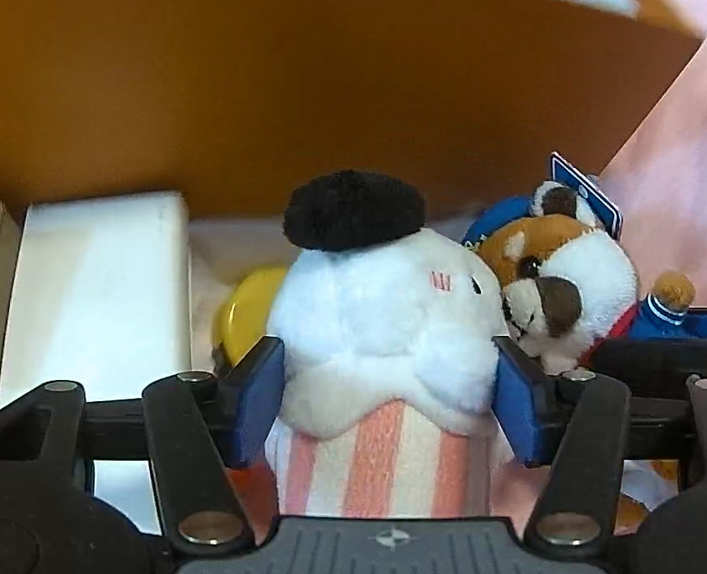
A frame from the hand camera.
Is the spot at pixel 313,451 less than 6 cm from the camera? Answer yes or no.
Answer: No.
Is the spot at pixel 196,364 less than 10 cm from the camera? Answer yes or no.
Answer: No.
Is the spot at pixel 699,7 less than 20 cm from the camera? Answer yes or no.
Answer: No.
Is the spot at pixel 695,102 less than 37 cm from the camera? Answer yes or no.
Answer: Yes.
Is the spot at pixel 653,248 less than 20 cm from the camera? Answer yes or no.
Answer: No.
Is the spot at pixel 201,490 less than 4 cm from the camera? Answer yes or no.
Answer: No.
